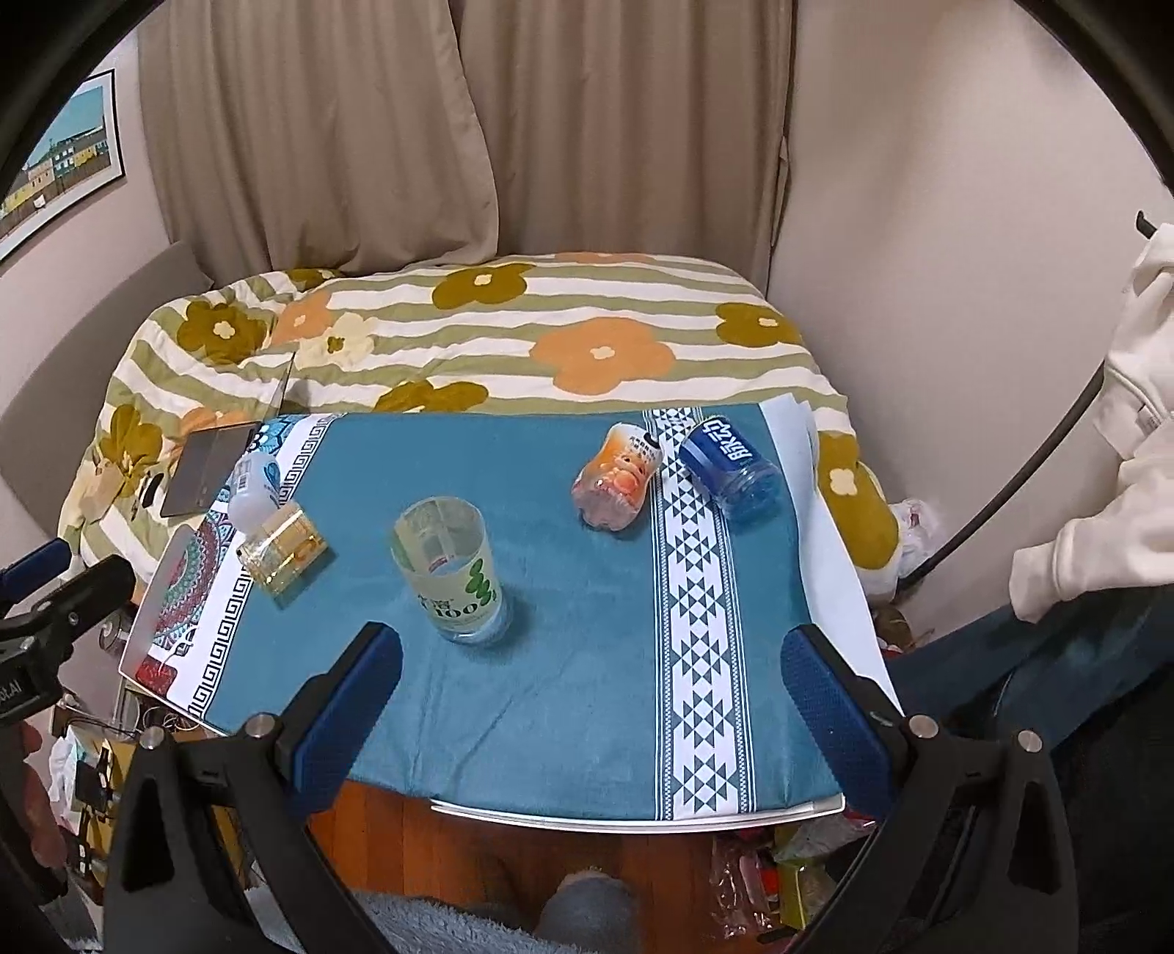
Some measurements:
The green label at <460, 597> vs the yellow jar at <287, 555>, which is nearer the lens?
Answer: The green label.
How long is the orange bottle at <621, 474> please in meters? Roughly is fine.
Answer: About 0.10 m.
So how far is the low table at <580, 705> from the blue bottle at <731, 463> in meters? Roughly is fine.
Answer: My estimate is 0.23 m.
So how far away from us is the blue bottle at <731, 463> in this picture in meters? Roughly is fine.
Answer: It's about 0.38 m away.
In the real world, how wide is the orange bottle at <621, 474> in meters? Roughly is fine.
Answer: Just about 0.06 m.
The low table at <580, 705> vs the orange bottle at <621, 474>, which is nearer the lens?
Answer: The low table is closer to the camera.
